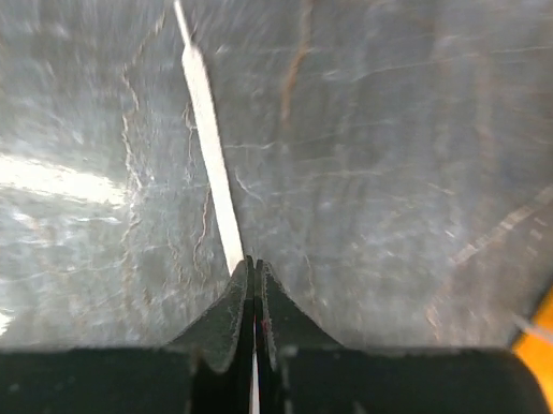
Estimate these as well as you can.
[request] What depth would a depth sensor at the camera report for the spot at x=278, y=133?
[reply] 18.4 cm.
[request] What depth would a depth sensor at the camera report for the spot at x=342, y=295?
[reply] 21.5 cm.
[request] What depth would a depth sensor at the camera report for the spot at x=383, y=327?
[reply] 22.6 cm.
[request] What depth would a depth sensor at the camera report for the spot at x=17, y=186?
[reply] 16.9 cm.
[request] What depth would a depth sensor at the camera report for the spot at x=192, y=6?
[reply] 16.3 cm.
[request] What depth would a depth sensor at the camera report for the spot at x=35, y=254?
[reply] 17.9 cm.
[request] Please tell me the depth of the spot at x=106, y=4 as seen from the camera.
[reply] 15.7 cm.
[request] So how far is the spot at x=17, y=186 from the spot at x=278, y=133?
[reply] 11.2 cm.
